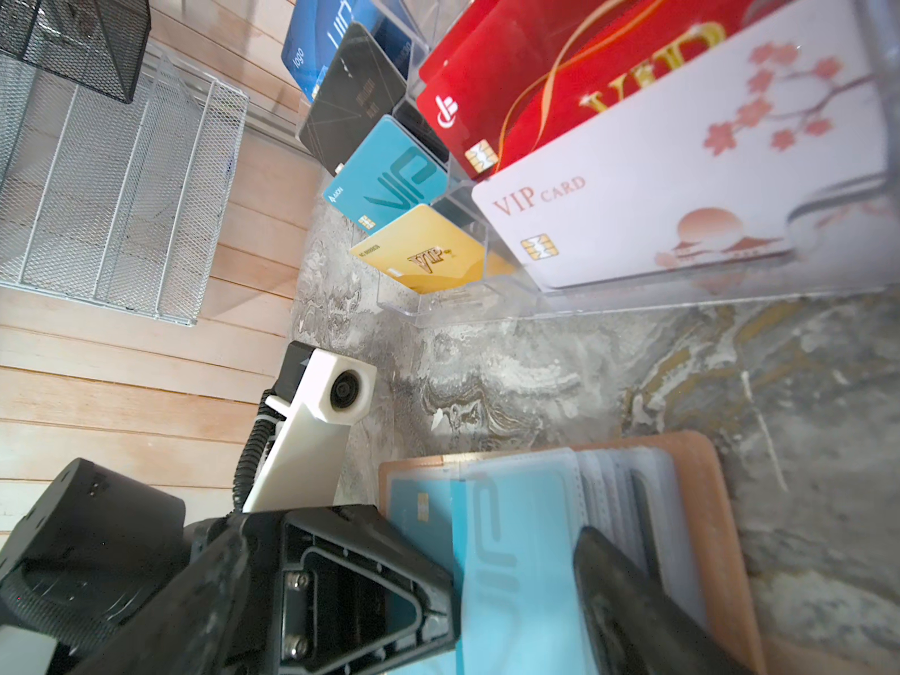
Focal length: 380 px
to reach the red card at column 508, row 50 do the jaws go right?

yes

What's the left-right and up-down distance between where the gripper is pointing and the teal VIP card at column 391, row 178?

left: 0.6 cm; up: 6.9 cm

how much further forward from the fingertips to the red card at column 508, row 50

5.6 cm

According to the camera on the gripper, do we move up or down to point at the red card at column 508, row 50?

up

From the fingertips, how far forward (along the gripper axis) is the teal VIP card at column 391, row 178?

11.9 cm

